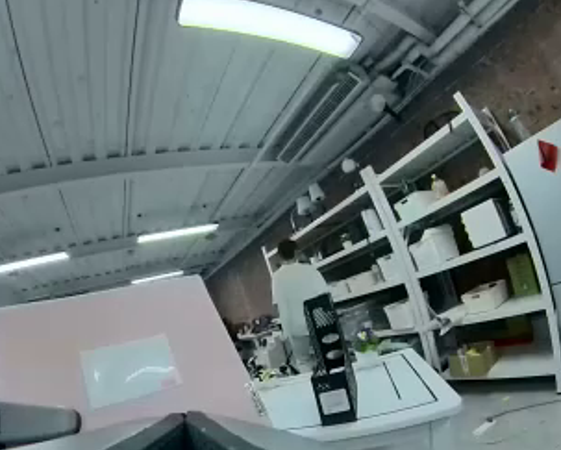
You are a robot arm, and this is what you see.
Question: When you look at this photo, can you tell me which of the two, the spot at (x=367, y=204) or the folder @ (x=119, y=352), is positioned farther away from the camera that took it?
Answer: The more distant is the spot at (x=367, y=204).

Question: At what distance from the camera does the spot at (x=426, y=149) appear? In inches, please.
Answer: 89.5 inches.

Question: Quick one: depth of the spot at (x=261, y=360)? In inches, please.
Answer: I'd say 156.6 inches.

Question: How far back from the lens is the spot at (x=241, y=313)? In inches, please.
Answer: It's 254.0 inches away.

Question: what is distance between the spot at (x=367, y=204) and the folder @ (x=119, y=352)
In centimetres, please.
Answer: Around 315.3 centimetres.

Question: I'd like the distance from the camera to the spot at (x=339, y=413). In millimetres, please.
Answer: It's 612 millimetres away.

